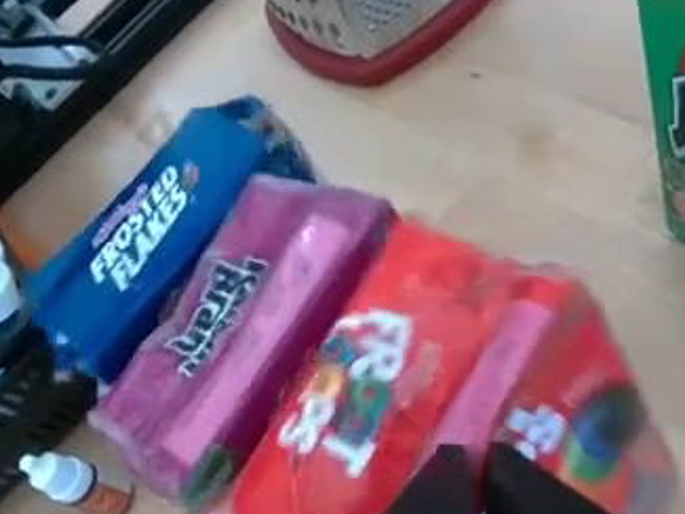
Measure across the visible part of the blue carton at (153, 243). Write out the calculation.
True size ≈ 7.7 cm
Edge pixels: (53, 344), (276, 121)
Size in the image = sqrt((276 - 53)^2 + (344 - 121)^2) = 315 px
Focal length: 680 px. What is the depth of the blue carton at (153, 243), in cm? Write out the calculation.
Depth = focal length * true size / size in the image = 680 * 7.7 / 315 = 16.6 cm
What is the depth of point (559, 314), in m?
0.122
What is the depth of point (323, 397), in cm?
12.3
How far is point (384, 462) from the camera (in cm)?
11.5
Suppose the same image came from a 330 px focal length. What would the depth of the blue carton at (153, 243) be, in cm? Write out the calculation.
Depth = focal length * true size / size in the image = 330 * 7.7 / 315 = 8.1 cm
